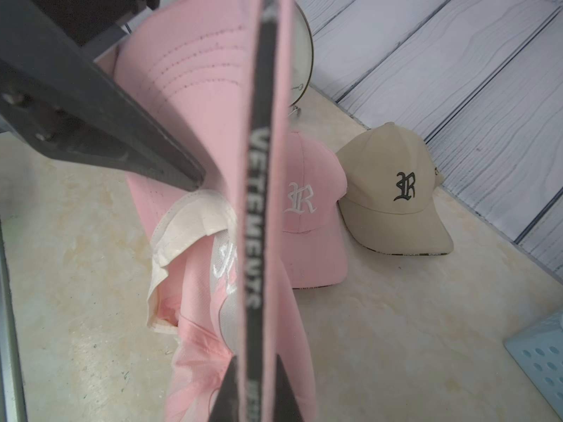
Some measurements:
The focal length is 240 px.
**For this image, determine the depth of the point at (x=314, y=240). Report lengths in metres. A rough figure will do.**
Looks like 0.34 m.

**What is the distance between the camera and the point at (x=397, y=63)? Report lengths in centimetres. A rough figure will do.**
51 cm.

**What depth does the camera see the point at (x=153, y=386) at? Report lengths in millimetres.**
About 243 mm from the camera.

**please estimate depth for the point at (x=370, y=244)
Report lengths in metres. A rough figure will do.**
Depth: 0.38 m.

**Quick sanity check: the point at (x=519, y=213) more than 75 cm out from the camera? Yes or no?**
no

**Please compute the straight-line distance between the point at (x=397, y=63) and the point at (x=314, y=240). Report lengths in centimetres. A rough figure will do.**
roughly 40 cm

